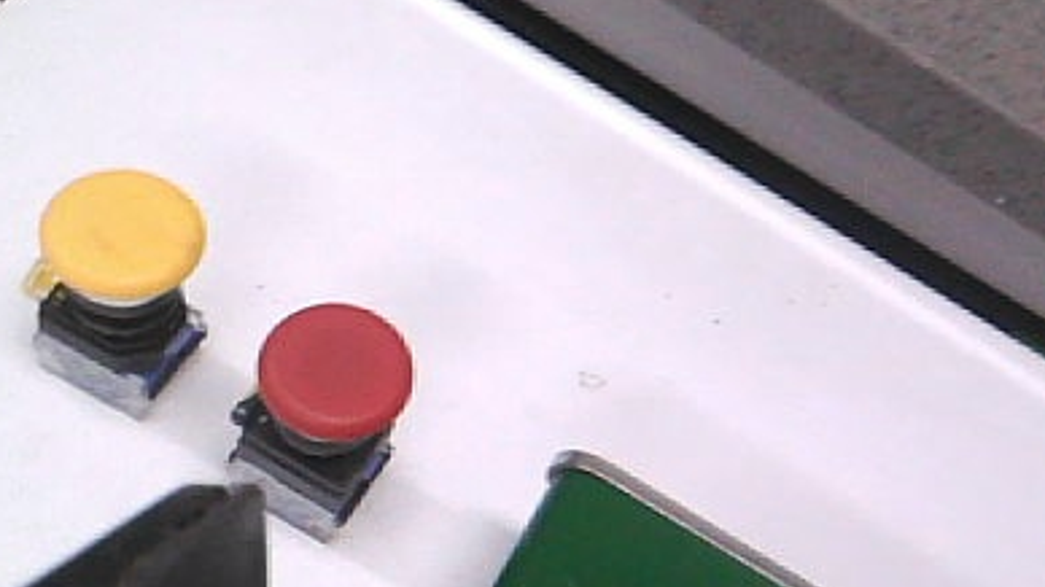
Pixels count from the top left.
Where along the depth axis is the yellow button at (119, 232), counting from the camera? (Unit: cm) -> 33 cm
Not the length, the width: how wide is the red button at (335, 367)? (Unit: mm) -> 36 mm
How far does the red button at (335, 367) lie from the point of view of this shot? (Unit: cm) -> 33 cm
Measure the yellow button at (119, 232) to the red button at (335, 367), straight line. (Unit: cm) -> 6 cm
